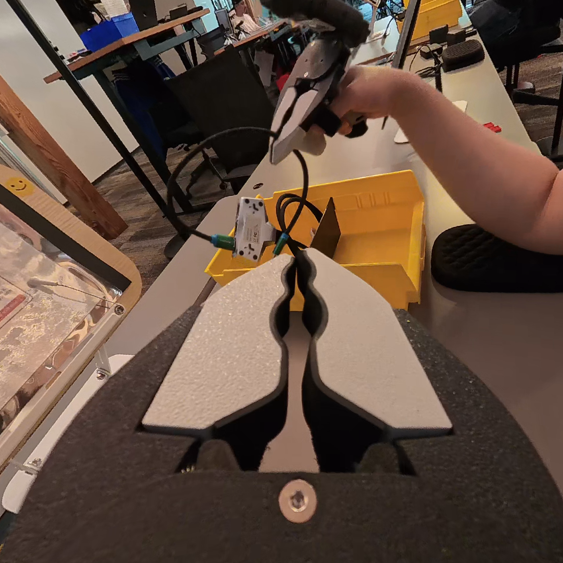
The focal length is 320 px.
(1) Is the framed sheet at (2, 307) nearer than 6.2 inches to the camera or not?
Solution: No.
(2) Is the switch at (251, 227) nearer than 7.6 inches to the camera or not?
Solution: No.
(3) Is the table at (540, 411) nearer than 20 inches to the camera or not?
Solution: Yes.
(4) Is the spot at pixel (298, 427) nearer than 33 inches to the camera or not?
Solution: Yes.
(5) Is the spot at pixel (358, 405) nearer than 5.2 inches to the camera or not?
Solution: Yes.
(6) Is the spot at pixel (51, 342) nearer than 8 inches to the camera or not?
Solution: No.
